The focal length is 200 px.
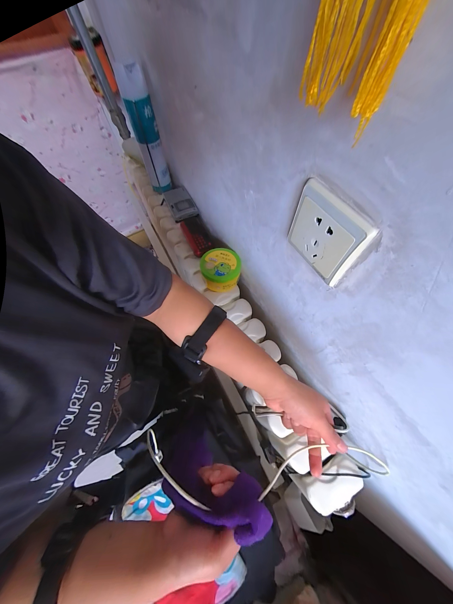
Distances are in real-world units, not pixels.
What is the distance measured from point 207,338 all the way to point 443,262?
0.243 m

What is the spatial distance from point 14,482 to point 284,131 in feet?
1.329

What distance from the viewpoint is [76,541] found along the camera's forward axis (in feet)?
0.771

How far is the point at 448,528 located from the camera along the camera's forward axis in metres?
0.252

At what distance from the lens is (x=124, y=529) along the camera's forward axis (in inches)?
9.80

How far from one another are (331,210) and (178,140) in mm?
424

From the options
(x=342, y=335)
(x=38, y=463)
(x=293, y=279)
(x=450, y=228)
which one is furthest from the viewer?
(x=293, y=279)

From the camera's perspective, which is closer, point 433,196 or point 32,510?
point 433,196

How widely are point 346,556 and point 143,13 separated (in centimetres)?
109.6

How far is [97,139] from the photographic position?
953mm

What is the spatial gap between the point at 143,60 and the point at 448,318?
0.629 meters

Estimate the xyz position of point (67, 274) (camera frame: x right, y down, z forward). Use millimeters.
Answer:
(-146, -25, 187)

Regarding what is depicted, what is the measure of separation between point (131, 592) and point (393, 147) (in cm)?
45.9

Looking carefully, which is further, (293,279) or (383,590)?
(383,590)

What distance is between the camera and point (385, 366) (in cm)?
22.7

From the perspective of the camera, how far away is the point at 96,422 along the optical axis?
0.231 m

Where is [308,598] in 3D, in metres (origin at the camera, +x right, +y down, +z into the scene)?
(0.184, 0.662, 0.456)

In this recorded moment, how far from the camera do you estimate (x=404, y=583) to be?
0.394 meters

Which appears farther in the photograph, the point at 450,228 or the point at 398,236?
the point at 398,236

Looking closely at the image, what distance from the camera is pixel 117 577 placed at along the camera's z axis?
216 mm

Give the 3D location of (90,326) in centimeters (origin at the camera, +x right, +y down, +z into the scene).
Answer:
(-14.9, 2.7, 22.5)

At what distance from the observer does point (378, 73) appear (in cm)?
10.5

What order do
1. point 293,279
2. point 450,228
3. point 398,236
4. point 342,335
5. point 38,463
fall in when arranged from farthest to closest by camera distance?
point 293,279
point 342,335
point 38,463
point 398,236
point 450,228
